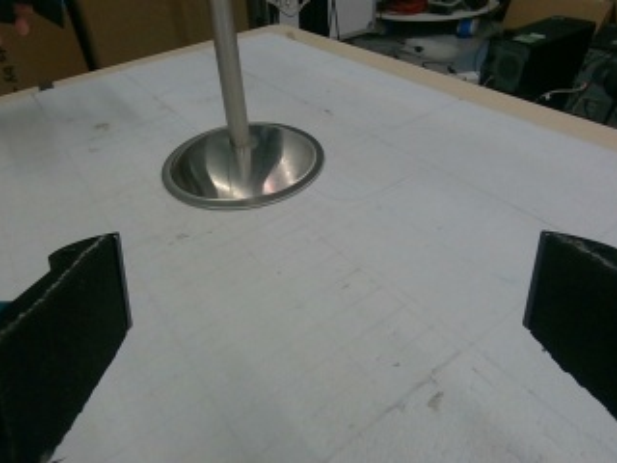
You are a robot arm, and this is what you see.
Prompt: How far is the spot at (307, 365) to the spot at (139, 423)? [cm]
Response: That's roughly 8.6 cm.

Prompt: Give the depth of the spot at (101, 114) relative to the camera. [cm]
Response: Approximately 47.7 cm.

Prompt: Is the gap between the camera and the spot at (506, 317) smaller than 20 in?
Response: yes

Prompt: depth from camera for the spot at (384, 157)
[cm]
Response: It's about 37.4 cm away.

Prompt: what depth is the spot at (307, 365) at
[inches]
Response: The depth is 8.5 in.

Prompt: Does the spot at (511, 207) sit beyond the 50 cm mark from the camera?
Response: no

